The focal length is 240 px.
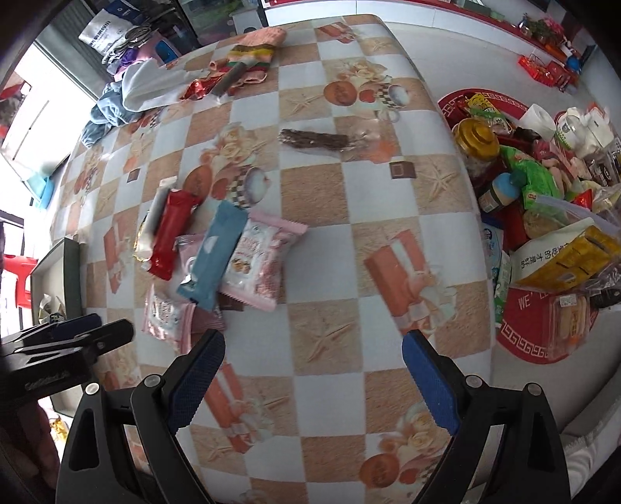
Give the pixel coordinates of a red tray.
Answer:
[520, 302]

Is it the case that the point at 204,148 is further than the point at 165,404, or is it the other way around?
the point at 204,148

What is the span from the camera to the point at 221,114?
248mm

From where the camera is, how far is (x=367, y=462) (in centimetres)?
17.0

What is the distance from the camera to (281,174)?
224 mm

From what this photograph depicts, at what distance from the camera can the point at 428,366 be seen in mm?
80

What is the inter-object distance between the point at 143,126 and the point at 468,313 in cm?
50.6

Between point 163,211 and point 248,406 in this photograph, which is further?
point 163,211

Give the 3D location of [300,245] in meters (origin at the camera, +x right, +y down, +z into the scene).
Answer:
(-0.011, -0.017, 0.211)

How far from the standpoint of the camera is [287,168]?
8.83 inches

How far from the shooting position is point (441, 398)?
6.7 cm

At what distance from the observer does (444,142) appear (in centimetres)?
20.4

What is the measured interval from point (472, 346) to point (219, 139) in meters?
0.347

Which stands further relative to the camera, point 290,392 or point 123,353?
point 123,353

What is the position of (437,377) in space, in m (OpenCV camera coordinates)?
(0.045, 0.041, 0.072)

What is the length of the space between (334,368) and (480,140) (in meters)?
0.409

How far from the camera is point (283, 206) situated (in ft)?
0.716

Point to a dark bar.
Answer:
(314, 140)

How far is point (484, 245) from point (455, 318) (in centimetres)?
7.9
